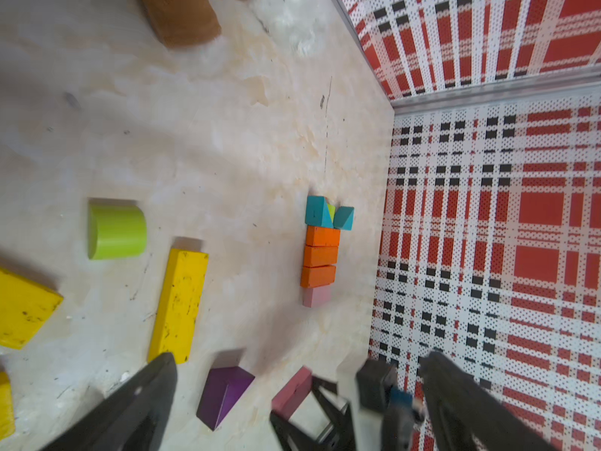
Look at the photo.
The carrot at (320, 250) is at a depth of 0.396 m.
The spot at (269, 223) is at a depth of 0.312 m.
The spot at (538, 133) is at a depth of 0.569 m.
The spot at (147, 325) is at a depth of 0.202 m.
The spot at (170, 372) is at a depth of 0.094 m.
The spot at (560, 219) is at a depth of 0.538 m.
